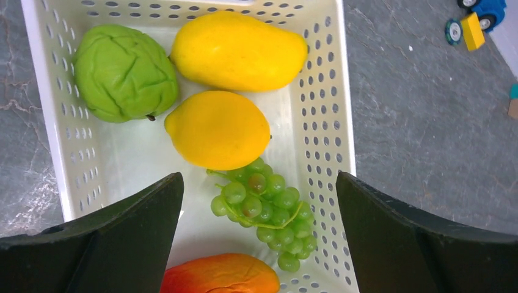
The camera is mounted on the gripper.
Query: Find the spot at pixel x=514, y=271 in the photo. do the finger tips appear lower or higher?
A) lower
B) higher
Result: B
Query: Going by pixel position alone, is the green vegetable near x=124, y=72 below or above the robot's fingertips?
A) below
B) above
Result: B
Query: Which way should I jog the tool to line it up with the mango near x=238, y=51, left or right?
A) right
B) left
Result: B
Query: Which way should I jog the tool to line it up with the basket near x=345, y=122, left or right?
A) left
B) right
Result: B
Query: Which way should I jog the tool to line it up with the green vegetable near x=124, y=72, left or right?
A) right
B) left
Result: B
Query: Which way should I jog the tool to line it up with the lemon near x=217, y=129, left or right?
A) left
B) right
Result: A
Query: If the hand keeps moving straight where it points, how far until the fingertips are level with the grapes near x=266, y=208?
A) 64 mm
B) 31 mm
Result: B
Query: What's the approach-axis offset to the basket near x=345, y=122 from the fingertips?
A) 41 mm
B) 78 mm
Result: B
